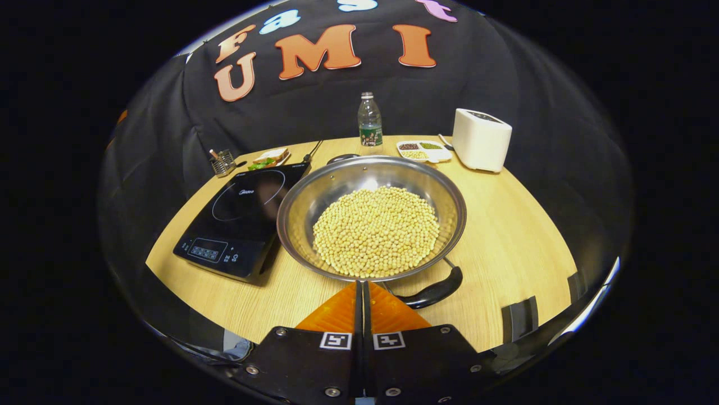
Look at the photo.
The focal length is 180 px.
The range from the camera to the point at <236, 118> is 26 in.
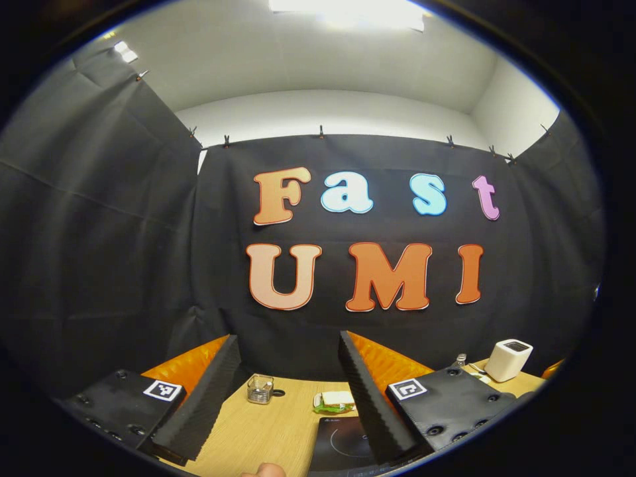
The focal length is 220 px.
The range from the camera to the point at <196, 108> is 82 in.
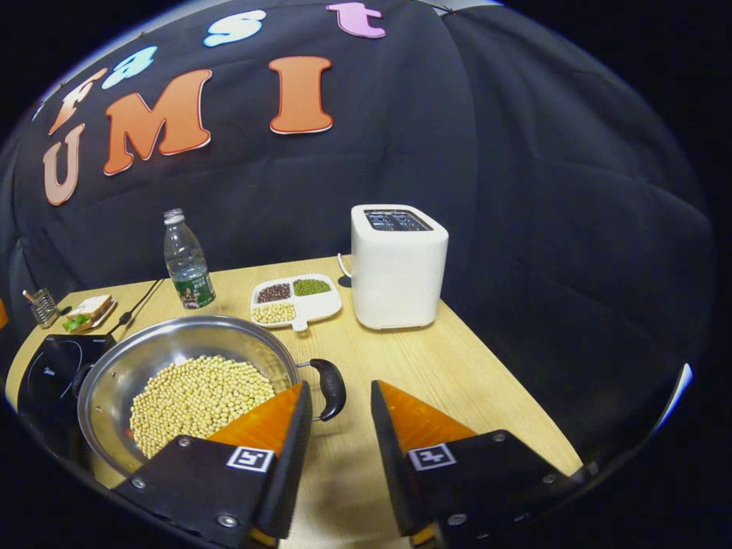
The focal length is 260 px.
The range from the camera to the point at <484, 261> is 28 in.
